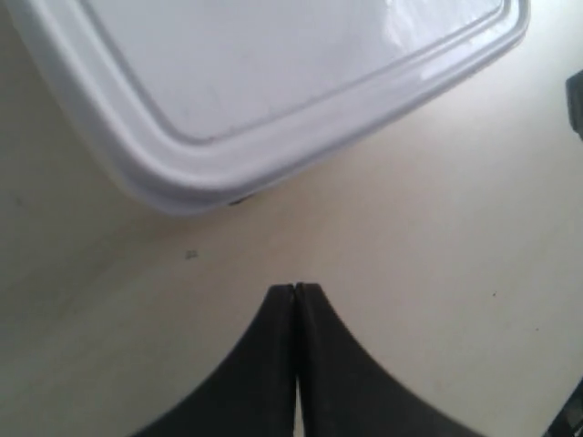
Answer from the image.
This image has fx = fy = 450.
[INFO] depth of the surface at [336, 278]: 20.4 cm
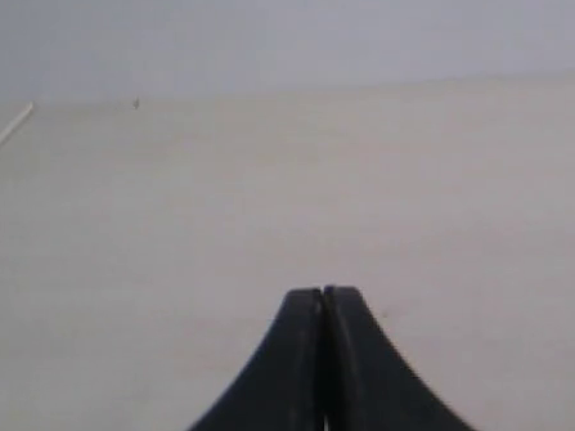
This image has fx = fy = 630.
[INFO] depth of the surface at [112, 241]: 47.4 cm
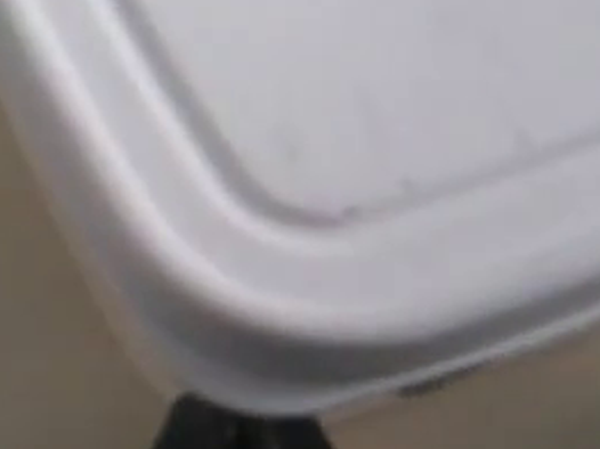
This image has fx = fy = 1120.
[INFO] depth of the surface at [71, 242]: 17.4 cm
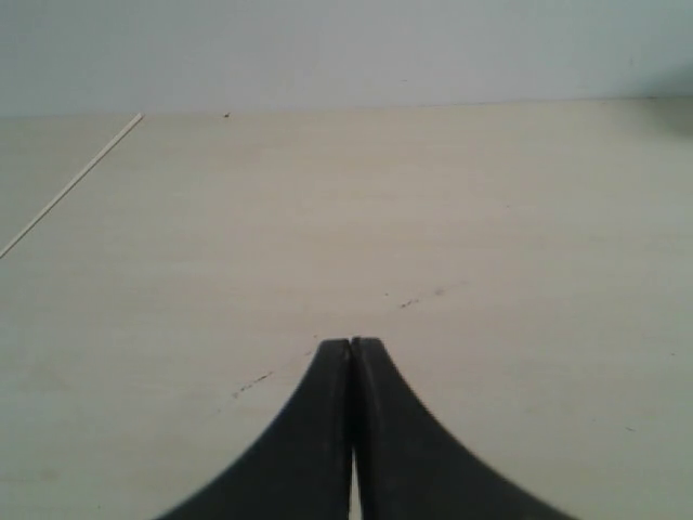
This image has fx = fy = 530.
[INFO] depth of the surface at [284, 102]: 67.5 cm
